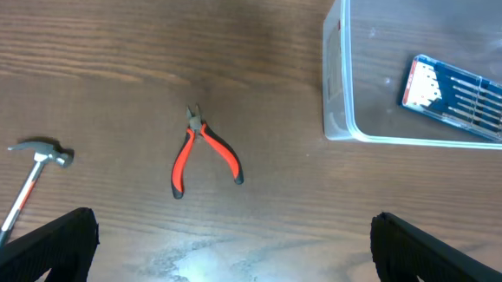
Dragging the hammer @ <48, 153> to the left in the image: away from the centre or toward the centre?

away from the centre

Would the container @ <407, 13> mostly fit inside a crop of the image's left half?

no

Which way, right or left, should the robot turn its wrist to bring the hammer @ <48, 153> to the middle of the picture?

left

